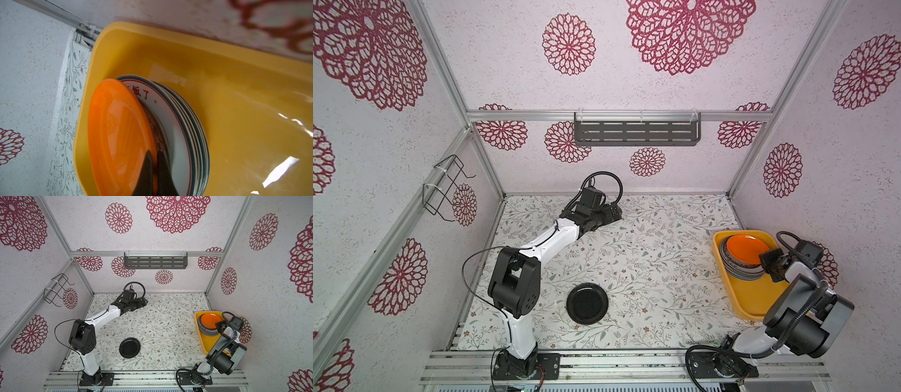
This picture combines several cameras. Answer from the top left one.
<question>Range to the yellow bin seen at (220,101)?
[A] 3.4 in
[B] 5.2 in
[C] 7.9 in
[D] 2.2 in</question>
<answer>[B] 5.2 in</answer>
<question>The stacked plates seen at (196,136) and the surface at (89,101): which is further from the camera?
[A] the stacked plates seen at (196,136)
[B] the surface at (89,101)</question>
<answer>[B] the surface at (89,101)</answer>
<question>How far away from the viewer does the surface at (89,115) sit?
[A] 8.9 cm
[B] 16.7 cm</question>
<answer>[B] 16.7 cm</answer>
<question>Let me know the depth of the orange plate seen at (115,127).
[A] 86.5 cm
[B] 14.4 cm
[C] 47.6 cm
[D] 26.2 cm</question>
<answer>[B] 14.4 cm</answer>
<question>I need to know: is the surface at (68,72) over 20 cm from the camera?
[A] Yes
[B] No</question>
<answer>[A] Yes</answer>
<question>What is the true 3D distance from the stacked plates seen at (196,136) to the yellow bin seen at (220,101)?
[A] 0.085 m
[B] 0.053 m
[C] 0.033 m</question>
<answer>[B] 0.053 m</answer>
